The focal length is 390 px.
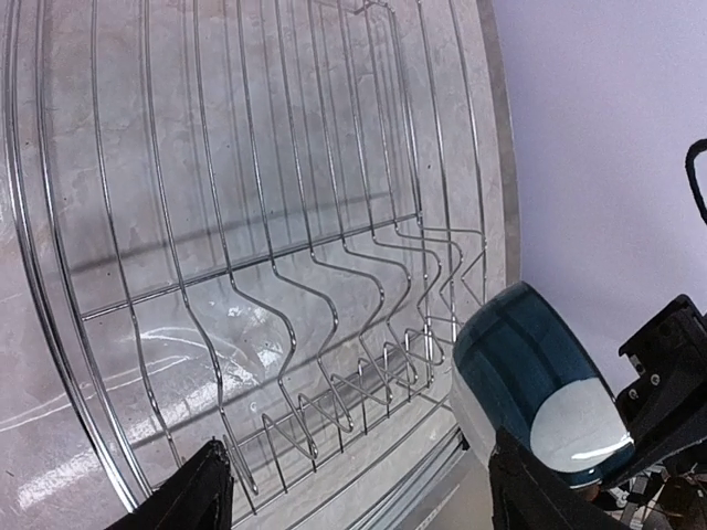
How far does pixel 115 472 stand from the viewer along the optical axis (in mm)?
183

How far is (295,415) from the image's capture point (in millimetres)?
278

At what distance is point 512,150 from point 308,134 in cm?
41.7

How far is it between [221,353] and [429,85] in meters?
0.335

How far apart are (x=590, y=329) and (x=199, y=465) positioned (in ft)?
2.425

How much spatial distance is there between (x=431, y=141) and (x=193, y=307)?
0.961ft

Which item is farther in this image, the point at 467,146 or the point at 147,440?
the point at 467,146

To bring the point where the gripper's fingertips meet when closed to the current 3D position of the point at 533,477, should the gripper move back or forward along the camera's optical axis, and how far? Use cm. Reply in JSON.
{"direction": "back", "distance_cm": 2.6}

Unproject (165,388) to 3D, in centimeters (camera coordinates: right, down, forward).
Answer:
(-11.5, 7.4, 21.0)

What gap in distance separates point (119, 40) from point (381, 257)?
268 millimetres

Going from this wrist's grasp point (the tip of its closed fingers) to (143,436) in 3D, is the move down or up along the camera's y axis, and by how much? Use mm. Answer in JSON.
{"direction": "down", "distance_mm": 54}

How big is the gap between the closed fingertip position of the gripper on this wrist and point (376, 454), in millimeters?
309

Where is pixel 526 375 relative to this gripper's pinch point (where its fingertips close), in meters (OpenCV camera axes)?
(0.066, -0.008, 0.045)

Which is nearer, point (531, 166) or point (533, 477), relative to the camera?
point (533, 477)

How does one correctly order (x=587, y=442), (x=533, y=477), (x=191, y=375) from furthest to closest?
(x=191, y=375), (x=587, y=442), (x=533, y=477)

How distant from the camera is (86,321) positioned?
175 millimetres

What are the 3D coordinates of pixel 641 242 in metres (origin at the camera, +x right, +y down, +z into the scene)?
(0.466, -0.038, 0.516)

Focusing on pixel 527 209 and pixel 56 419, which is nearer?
pixel 56 419

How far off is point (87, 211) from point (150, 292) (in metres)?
0.058

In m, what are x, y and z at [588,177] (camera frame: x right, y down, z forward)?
(0.378, -0.143, 0.544)

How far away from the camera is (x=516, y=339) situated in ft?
0.479

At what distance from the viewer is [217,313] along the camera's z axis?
23.5cm

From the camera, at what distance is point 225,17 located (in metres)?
0.214

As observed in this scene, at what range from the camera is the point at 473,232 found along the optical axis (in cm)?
47.6

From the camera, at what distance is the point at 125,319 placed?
191 millimetres

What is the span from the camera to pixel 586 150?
53.2 centimetres

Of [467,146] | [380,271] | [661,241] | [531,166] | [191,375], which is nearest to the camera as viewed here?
[191,375]
